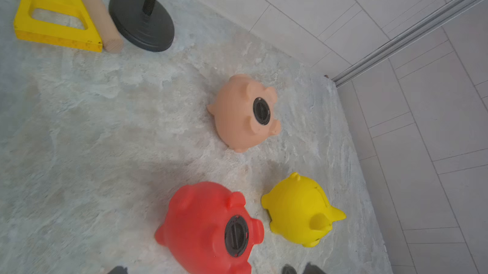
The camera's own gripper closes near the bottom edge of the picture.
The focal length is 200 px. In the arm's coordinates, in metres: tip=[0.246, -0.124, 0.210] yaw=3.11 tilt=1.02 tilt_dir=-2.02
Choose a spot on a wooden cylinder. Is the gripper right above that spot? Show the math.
Wooden cylinder: pixel (95, 6)
Where the gripper would land: (126, 263)
Gap right in the image ≈ -0.103 m
Gap up in the image ≈ 0.325 m
Image right, in the arm's axes = (cos(yaw), sin(yaw)) = (cos(3.11), sin(3.11)) = (-1.000, 0.032)
Image up, in the arm's axes = (-sin(yaw), cos(yaw)) = (-0.032, -1.000)
Move = gap right × image right + gap up × image up = -0.103 × (-1.000, 0.032) + 0.325 × (-0.032, -1.000) = (0.093, -0.328) m
New position = tip + move = (0.246, -0.124) + (0.093, -0.328) = (0.339, -0.452) m
Length of the move = √(0.093² + (-0.328)²) = 0.341 m
Lined up (within 0.02 m)? 0.341 ≥ 0.02, so no
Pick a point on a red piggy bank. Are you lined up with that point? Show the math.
Red piggy bank: pixel (209, 231)
Where the gripper would land: (126, 263)
Gap right in the image ≈ 0.058 m
Gap up in the image ≈ 0.028 m
Image right, in the arm's axes = (cos(yaw), sin(yaw)) = (cos(3.11), sin(3.11)) = (-1.000, 0.032)
Image up, in the arm's axes = (-sin(yaw), cos(yaw)) = (-0.032, -1.000)
Move = gap right × image right + gap up × image up = 0.058 × (-1.000, 0.032) + 0.028 × (-0.032, -1.000) = (-0.059, -0.026) m
New position = tip + move = (0.246, -0.124) + (-0.059, -0.026) = (0.187, -0.150) m
Length of the move = √((-0.059)² + (-0.026)²) = 0.064 m
Lined up (within 0.02 m)? 0.064 ≥ 0.02, so no
